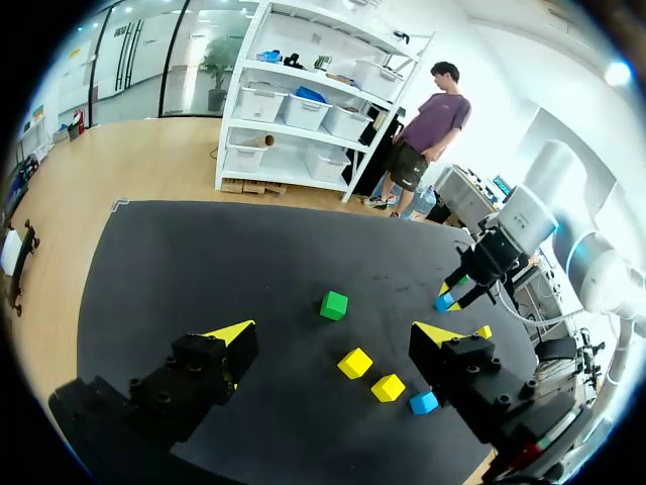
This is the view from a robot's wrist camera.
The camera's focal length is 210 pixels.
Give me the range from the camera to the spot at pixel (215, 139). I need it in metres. Depth: 1.802 m.
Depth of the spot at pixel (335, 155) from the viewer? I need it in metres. Around 1.628 m.
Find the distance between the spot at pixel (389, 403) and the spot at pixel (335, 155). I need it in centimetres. 169.9 cm or so.
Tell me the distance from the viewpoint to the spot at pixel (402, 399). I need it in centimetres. Maybe 25.1 cm.
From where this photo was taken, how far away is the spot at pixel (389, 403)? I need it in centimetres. 24.1 cm, roughly.
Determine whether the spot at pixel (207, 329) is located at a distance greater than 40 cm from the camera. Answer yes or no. no
